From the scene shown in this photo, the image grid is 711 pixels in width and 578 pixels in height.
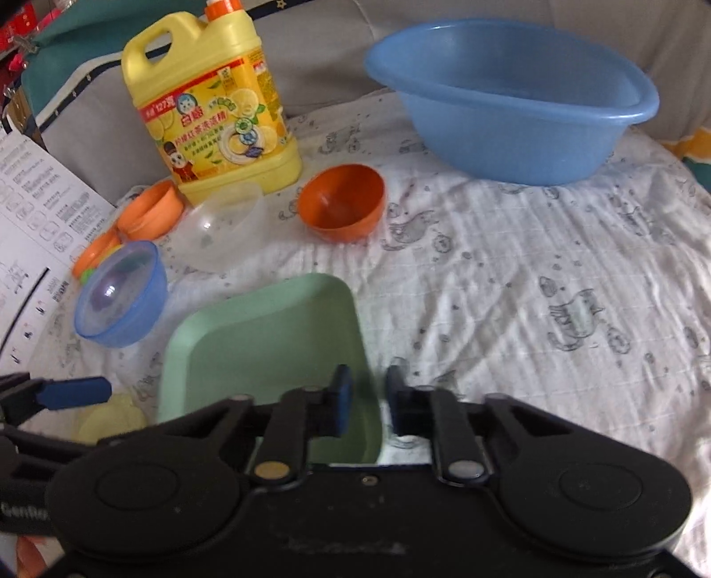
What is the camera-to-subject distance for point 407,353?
0.180 meters

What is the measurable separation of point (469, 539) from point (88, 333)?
0.966 ft

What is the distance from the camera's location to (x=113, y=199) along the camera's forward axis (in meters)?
0.516

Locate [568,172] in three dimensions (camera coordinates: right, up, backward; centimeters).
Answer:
(16.0, 9.7, -21.6)

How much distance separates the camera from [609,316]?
158 mm

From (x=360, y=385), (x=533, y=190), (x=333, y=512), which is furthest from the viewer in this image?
(x=533, y=190)

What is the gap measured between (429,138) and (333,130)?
0.444 ft

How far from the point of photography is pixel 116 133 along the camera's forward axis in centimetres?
40.8

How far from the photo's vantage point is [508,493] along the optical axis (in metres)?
0.046

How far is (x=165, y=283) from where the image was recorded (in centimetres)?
23.5

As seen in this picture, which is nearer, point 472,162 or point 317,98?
point 472,162

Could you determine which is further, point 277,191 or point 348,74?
point 348,74

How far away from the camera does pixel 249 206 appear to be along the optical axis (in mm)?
288

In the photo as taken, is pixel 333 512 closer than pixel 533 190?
Yes

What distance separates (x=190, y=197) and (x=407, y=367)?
313 millimetres

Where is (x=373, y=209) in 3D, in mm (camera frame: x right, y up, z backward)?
(4, 61, -236)

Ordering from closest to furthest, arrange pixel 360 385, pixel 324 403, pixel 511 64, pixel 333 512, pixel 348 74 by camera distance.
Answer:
pixel 333 512 < pixel 324 403 < pixel 360 385 < pixel 511 64 < pixel 348 74

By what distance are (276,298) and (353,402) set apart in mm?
99

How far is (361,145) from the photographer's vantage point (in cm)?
33.2

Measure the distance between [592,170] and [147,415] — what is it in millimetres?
398

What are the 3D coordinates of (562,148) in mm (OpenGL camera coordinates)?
(139, 104, -191)

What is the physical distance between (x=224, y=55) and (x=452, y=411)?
1.007 ft

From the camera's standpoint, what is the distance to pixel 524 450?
5.8cm
